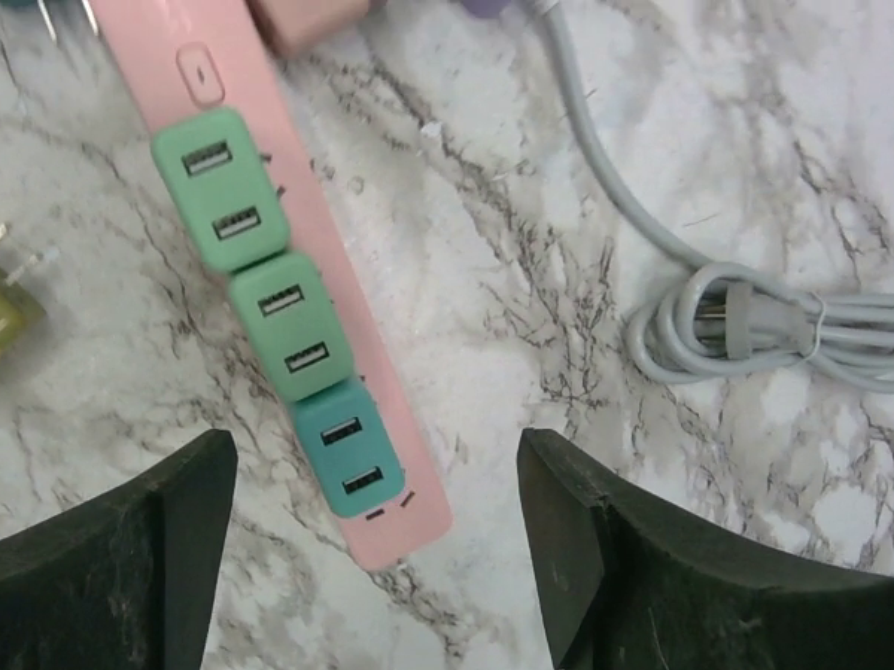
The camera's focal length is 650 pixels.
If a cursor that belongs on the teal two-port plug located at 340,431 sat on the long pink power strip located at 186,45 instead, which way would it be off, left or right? left
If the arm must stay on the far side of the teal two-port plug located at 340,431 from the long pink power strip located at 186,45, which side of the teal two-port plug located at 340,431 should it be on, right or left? right
